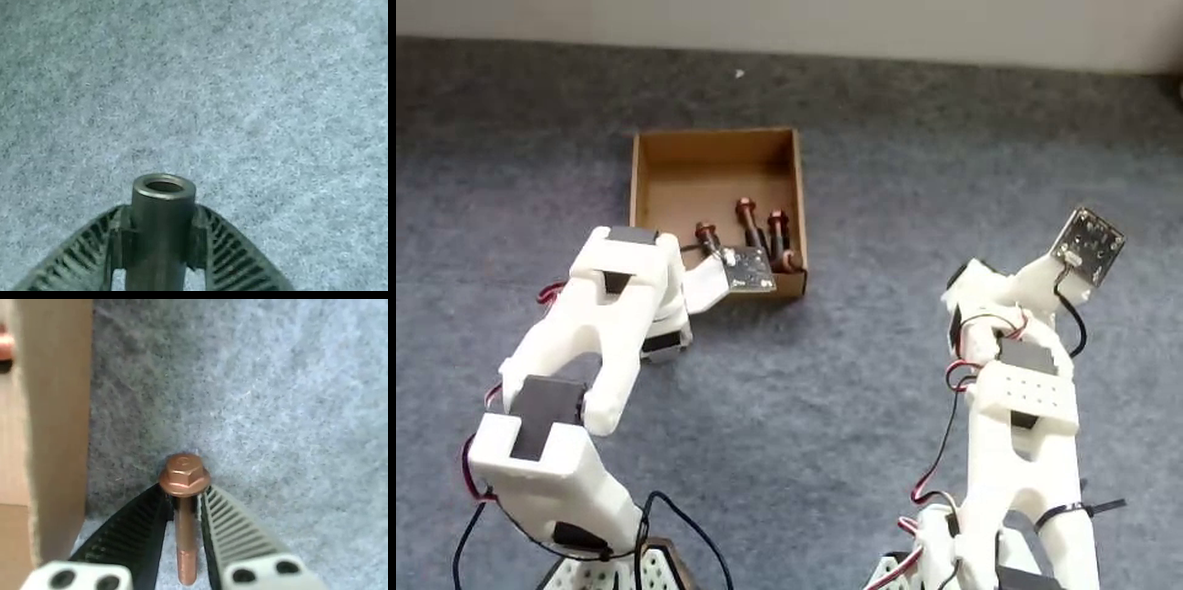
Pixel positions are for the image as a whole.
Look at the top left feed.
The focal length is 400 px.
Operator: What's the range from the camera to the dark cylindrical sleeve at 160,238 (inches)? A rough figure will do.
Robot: 4 in.
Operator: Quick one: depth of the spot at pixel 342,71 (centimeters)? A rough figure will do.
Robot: 20 cm.
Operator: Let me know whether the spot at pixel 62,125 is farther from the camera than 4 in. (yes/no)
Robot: Yes.
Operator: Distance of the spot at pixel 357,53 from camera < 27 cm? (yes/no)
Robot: Yes.
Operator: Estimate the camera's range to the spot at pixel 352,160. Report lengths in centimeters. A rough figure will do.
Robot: 18 cm.
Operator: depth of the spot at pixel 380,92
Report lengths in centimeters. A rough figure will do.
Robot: 19 cm.
